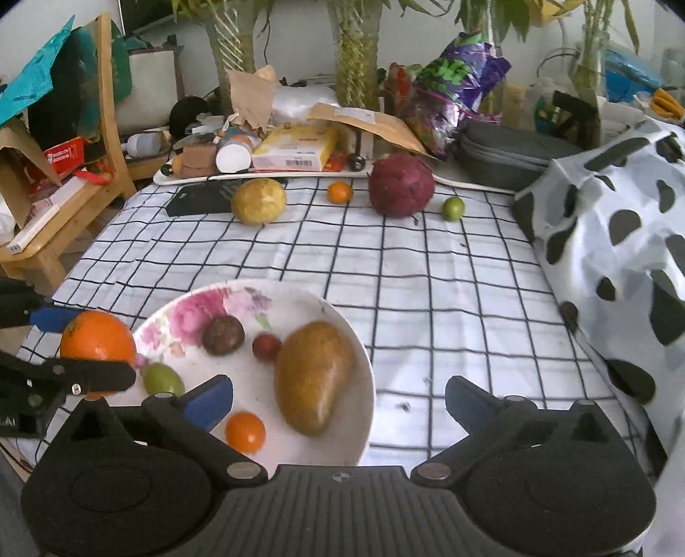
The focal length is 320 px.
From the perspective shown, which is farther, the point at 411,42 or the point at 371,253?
the point at 411,42

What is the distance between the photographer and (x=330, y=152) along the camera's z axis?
0.469m

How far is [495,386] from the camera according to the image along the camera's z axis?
21.4 centimetres

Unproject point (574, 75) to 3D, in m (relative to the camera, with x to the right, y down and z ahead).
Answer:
(0.452, -0.409, 0.418)

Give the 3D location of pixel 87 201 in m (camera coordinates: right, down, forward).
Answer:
(-0.646, -0.209, 0.622)

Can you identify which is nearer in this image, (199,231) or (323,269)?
(323,269)

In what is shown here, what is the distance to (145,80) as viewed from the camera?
72.6 centimetres

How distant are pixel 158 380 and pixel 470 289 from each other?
0.270m

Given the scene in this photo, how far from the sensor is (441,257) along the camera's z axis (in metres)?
0.317

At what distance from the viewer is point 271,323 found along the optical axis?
0.837 ft

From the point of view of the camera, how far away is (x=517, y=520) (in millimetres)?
36

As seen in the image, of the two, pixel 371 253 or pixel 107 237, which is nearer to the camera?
pixel 371 253

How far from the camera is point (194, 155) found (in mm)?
432

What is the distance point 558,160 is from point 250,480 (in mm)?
430

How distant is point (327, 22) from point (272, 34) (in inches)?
7.30

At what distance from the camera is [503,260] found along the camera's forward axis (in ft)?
1.027

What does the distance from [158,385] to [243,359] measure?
2.77 inches
